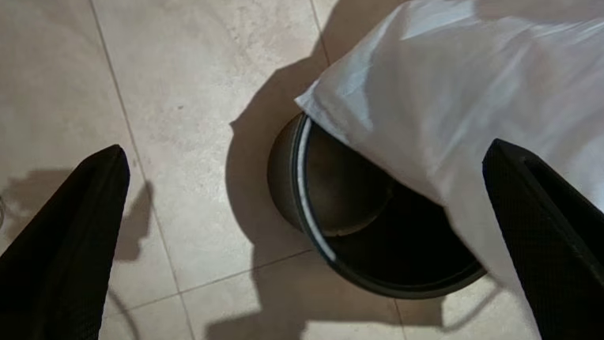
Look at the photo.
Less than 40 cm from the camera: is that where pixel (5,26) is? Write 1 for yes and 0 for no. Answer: 0
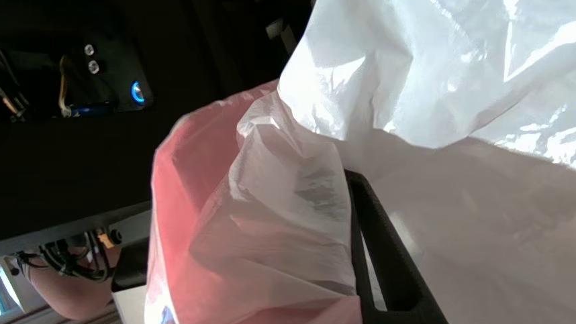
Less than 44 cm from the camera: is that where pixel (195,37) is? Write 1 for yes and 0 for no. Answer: 1
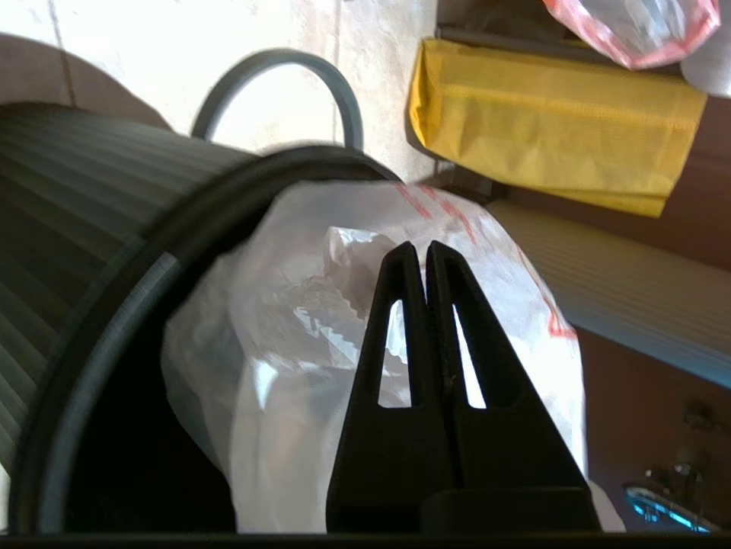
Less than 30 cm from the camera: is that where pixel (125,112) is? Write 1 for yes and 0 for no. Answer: 0
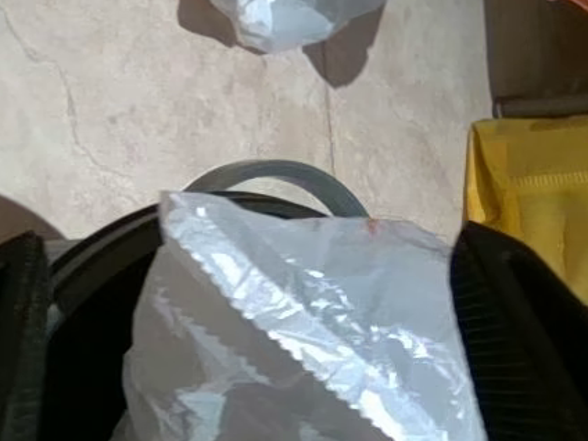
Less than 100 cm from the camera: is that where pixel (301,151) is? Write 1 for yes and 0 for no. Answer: 1
